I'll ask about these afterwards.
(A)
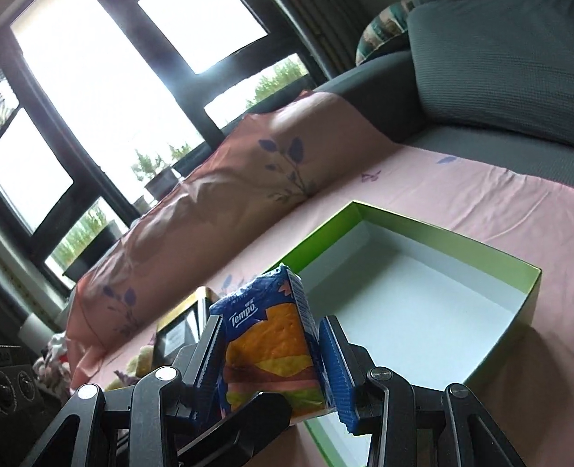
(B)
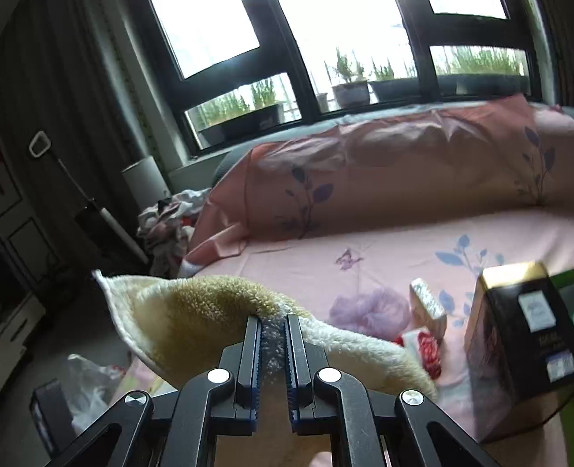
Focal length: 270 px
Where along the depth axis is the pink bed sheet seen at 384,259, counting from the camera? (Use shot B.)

Approximately 47.4 centimeters.

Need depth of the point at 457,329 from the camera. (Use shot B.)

Approximately 30.4 centimeters.

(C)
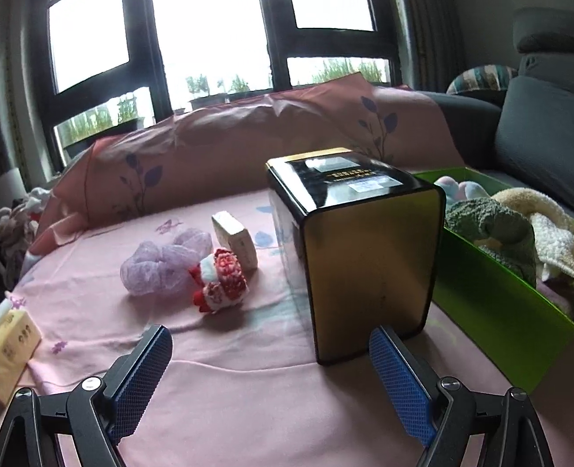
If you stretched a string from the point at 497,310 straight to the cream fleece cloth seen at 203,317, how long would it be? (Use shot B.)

Approximately 24.2 centimeters.

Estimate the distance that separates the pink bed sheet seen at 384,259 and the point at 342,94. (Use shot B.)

Approximately 102.1 centimeters.

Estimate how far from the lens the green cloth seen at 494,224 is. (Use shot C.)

Approximately 16.0 centimeters.

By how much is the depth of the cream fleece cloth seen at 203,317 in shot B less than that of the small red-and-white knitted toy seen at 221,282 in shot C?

12.2 centimeters.

